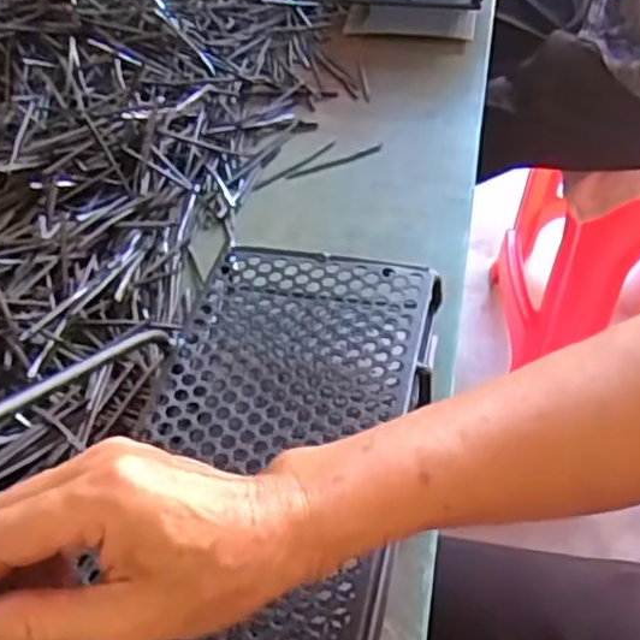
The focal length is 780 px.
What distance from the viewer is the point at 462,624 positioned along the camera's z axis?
47.9cm

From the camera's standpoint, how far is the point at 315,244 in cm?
64.5

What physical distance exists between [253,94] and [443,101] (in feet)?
0.624

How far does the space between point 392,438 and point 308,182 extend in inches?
16.57

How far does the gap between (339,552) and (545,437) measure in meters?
0.094

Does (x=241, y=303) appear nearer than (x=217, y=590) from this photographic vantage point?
No

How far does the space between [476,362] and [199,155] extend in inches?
27.00

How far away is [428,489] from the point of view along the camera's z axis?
31.0 cm

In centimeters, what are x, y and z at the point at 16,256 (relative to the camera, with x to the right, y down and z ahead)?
(-21.5, -4.6, 56.9)

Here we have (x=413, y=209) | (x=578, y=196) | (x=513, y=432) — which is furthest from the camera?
(x=578, y=196)

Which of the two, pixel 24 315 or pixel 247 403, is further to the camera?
pixel 24 315

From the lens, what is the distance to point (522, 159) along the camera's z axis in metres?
0.970

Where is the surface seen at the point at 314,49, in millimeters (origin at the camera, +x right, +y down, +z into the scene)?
(-5, -297, 849)

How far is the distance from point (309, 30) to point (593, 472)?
0.681 metres

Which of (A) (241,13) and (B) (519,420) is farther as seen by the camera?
(A) (241,13)

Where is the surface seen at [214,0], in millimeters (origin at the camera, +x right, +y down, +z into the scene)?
(-123, -378, 917)

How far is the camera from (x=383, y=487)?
0.305 meters

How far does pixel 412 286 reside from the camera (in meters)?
0.482

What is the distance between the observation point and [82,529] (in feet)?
0.854

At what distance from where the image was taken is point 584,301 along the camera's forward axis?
3.582 feet

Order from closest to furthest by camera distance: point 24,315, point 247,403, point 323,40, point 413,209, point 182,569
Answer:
1. point 182,569
2. point 247,403
3. point 24,315
4. point 413,209
5. point 323,40

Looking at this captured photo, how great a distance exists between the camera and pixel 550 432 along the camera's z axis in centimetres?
31.6

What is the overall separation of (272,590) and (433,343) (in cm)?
28.9
